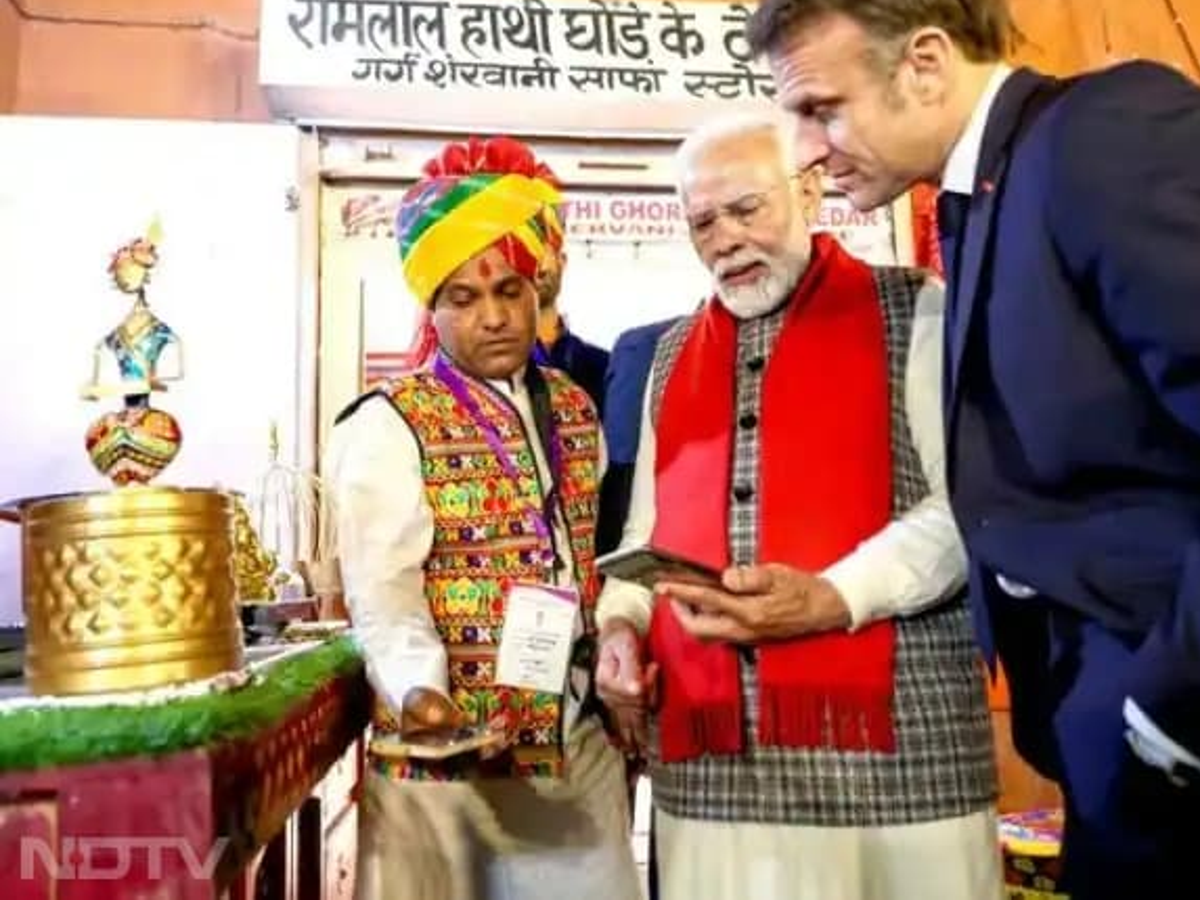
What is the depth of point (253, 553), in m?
1.983
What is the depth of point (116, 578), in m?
1.109
